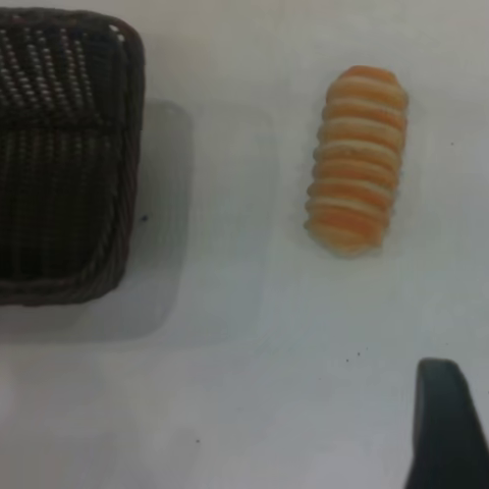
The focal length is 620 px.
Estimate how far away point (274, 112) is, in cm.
49.6
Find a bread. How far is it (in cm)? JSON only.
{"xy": [357, 157], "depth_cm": 42.7}
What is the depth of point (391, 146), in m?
0.44
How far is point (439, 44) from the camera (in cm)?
50.3
